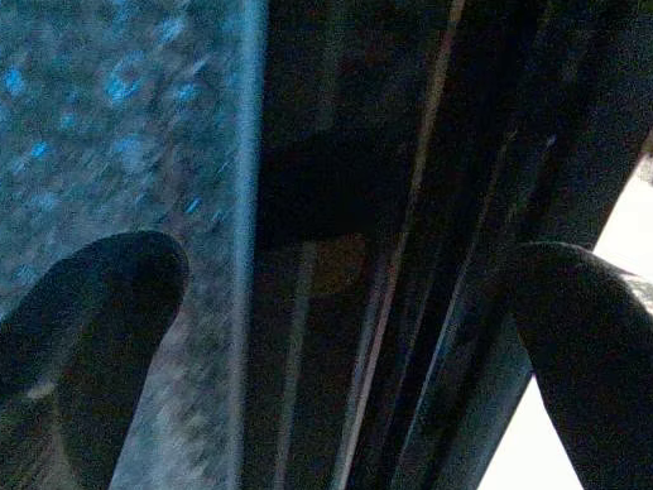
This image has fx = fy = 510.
estimated 3D distance, the spot at (41, 387) to the spot at (41, 352) (cm) ... 0.5
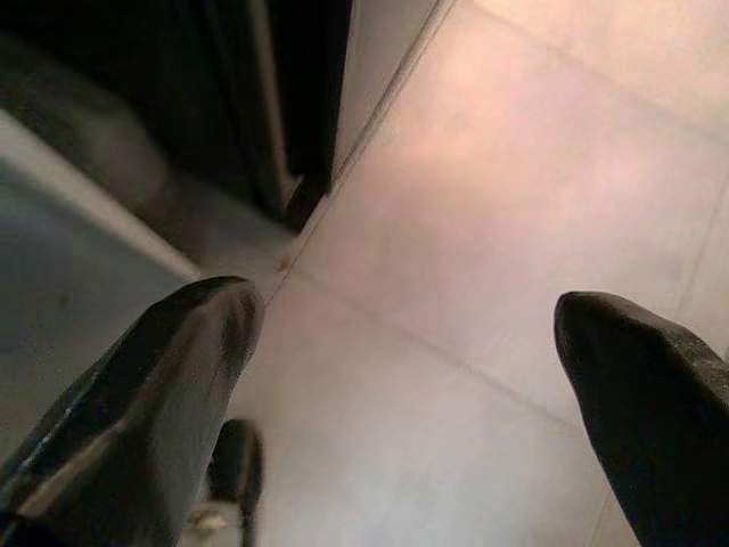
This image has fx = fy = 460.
estimated 3D distance, the spot at (545, 68) to the spot at (294, 492) (cm) ... 79.5
